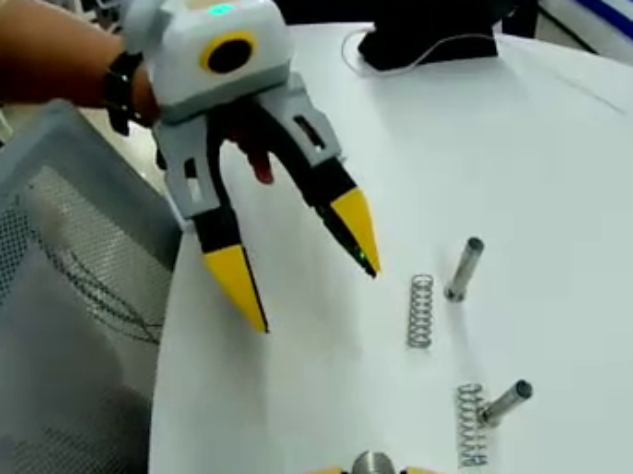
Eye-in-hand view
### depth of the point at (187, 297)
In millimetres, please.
It's roughly 287 millimetres from the lens.

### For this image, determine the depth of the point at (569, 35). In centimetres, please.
About 263.4 centimetres from the camera.

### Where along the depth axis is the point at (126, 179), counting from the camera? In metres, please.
It's roughly 0.288 metres from the lens.

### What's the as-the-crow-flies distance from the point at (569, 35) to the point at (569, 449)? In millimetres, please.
3771 millimetres or so.

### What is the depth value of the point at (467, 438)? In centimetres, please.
Looks like 20.3 centimetres.

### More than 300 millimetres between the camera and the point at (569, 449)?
nope

